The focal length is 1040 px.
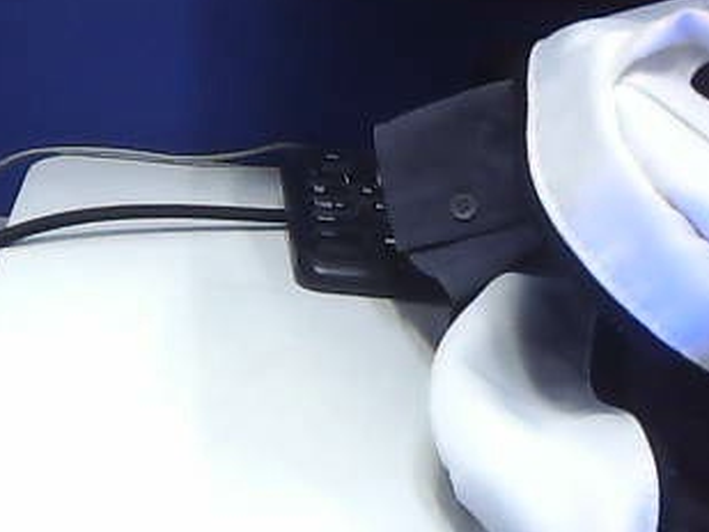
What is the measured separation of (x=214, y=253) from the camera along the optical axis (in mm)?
553

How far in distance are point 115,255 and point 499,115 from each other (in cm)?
21.0

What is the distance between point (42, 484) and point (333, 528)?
9.8cm

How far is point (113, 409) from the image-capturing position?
38.9cm

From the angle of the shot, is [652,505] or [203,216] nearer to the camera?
[652,505]

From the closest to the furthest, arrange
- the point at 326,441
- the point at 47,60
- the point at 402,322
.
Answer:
the point at 326,441
the point at 402,322
the point at 47,60

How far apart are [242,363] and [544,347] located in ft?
0.421

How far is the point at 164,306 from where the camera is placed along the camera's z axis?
482 mm

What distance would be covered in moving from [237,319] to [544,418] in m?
0.182

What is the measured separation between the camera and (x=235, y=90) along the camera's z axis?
2.373 feet

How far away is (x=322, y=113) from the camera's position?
0.735 m

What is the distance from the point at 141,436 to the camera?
37.1cm

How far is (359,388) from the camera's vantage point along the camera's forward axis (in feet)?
1.386

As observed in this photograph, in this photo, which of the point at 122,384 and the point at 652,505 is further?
the point at 122,384

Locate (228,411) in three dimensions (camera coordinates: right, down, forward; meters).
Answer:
(-0.049, 0.056, 0.395)

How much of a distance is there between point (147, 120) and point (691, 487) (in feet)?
1.611

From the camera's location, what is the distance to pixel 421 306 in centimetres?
51.2

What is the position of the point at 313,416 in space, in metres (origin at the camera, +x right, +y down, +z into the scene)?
(-0.016, 0.058, 0.398)

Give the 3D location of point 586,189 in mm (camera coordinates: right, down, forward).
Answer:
(67, -22, 309)

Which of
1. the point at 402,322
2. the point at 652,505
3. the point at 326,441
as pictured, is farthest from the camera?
the point at 402,322

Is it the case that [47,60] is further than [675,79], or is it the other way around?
[47,60]

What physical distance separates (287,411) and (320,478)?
1.90 inches

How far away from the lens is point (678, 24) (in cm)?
31.7
